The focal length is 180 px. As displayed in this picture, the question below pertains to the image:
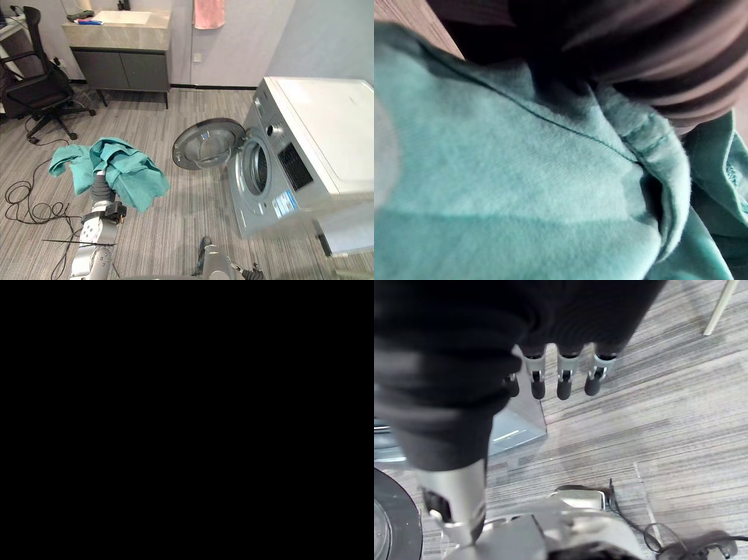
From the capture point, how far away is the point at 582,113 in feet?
0.20

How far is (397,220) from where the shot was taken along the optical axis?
0.151ft

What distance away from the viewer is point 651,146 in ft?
0.20

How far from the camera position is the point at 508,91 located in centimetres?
6.1

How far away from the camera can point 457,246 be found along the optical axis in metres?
0.05

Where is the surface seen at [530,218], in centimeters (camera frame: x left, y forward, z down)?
(1.1, 5.7, 2.4)

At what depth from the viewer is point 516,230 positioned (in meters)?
0.05

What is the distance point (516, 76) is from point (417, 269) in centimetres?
6.2

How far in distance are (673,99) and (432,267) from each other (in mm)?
88

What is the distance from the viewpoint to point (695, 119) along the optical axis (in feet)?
0.21

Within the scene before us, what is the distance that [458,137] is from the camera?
0.05 m

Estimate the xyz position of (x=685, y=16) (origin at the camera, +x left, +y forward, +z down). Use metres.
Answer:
(-0.027, 0.038, -0.029)

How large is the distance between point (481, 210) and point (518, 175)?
0.049 ft

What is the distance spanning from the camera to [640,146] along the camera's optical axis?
0.205 ft

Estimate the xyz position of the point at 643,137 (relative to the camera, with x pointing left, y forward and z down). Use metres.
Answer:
(-0.028, 0.062, -0.003)

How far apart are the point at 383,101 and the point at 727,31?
9.2cm

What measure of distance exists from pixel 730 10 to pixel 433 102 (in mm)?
80
